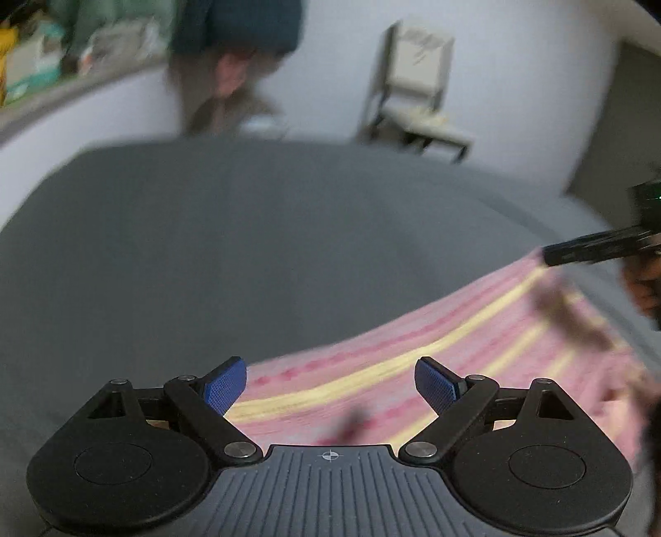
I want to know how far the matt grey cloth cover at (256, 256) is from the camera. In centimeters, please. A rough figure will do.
32 centimeters.
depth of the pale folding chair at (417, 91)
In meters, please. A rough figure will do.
1.51 meters.
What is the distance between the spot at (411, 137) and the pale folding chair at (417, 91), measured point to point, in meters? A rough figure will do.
0.42 meters.
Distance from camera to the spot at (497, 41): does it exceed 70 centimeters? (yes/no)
Yes.
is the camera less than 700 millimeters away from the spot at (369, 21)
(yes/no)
No.
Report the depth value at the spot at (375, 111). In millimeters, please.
1587 millimeters.
